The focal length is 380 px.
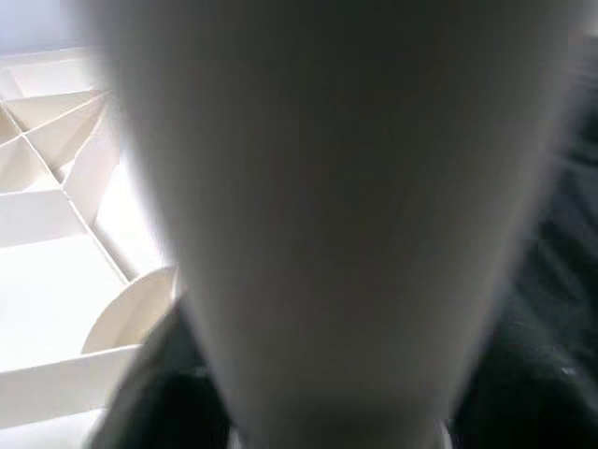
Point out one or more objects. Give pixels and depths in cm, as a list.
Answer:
- leg [327,187]: 4.9 cm

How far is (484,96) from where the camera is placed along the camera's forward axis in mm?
45

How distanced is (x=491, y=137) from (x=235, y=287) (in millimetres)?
42

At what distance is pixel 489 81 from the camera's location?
0.044m

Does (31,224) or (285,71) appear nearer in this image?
(285,71)

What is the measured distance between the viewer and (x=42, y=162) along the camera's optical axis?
285 millimetres

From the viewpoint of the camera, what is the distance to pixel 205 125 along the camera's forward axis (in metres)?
0.046

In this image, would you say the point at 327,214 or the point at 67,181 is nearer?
the point at 327,214

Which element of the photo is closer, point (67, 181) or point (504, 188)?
point (504, 188)

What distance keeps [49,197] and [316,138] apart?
248 millimetres

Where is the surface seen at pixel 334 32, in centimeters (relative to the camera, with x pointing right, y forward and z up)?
(0.4, 3.9, 2.0)

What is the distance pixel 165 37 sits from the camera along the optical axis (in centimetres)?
3.7

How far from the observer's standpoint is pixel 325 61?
4.1cm

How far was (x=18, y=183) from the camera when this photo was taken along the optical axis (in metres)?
0.265

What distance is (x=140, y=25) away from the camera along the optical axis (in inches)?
1.47

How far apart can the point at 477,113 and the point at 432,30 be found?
1.2 centimetres

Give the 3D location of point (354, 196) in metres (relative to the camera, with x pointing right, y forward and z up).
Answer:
(0.008, 0.049, 0.003)
